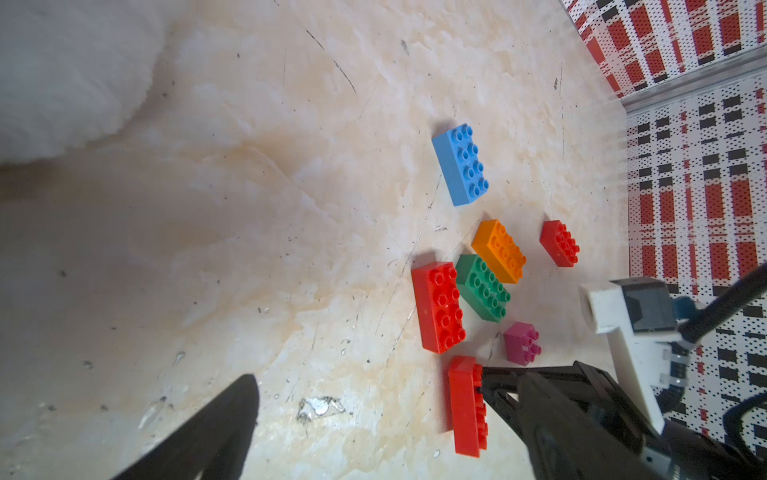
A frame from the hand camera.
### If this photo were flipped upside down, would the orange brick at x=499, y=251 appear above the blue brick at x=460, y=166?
yes

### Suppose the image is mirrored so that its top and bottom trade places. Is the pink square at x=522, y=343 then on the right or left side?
right

